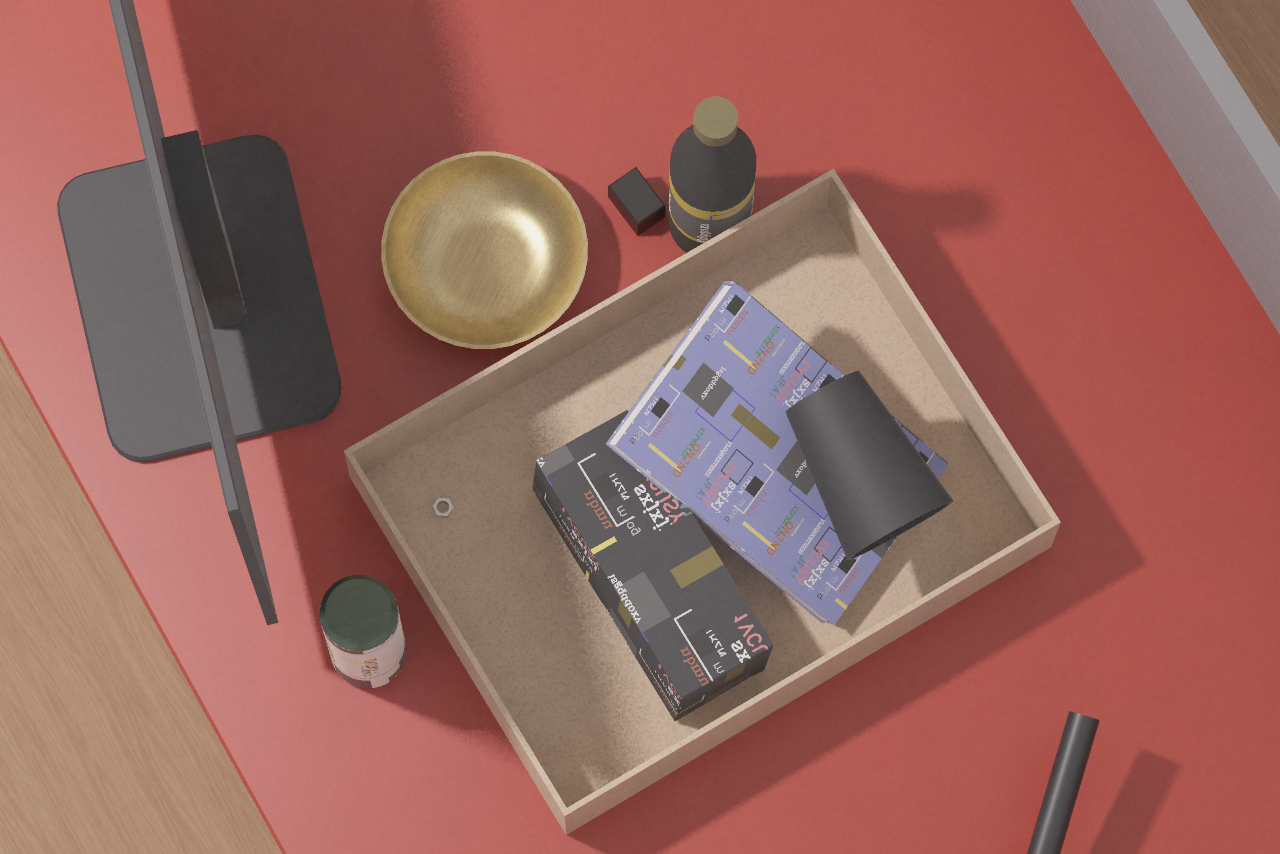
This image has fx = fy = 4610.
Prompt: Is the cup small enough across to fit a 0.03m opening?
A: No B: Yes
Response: A

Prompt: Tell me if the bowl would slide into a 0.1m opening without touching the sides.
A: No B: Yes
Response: A

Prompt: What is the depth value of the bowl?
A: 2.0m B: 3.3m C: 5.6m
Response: B

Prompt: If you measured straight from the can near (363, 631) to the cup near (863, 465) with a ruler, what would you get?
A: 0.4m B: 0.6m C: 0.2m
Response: A

